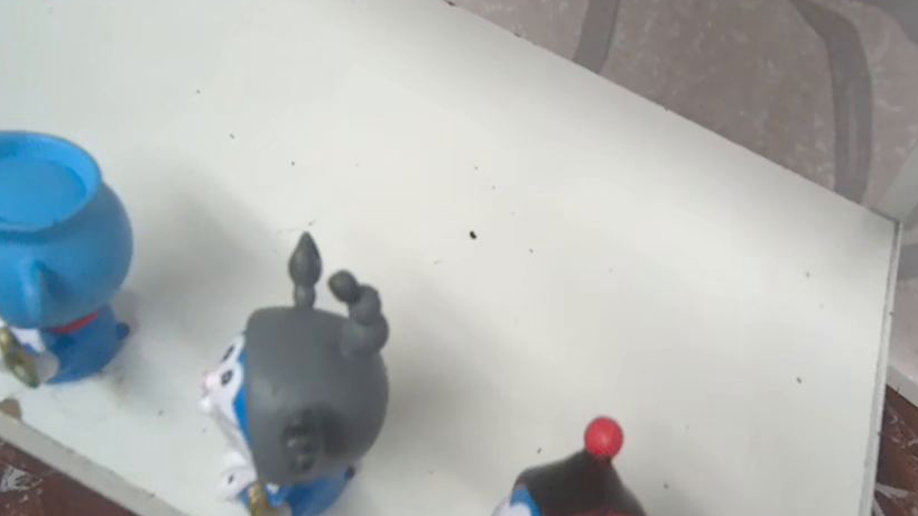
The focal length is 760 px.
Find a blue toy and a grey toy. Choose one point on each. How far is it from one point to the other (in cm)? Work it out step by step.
Blue toy: pixel (35, 242), depth ≈ 12.5 cm
Grey toy: pixel (297, 392), depth ≈ 12.0 cm
Difference across the image ≈ 5.0 cm
Depth difference = 12.5 - 12.0 = 0.5 cm
Distance = √(difference across the image² + depth difference²) = √(5.0² + 0.5²) = 5.0 cm
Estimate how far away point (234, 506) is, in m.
0.15
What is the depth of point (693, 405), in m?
0.19
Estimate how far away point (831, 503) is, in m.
0.19
